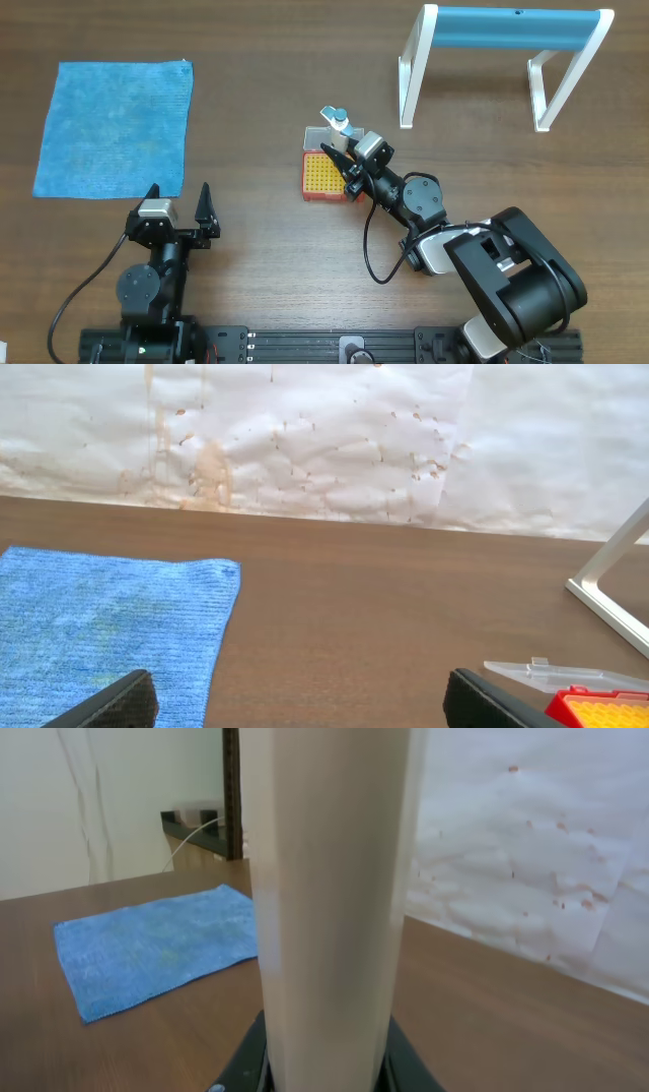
Along the gripper's pointing direction, the tip box located at (608, 715) lies ahead of the fingertips by 10 cm.
The up/down offset of the tip box located at (608, 715) from the tool axis, in the gripper's frame, is 12 cm down.
Counting only the direction the gripper points, the cloth located at (70, 635) is ahead of the jaw tips by 18 cm.
To line the gripper up with the tip box located at (608, 715), it needs to move 20 cm to the right.
I need to move sideways to line up with the cloth located at (70, 635), and the move is 22 cm to the left.
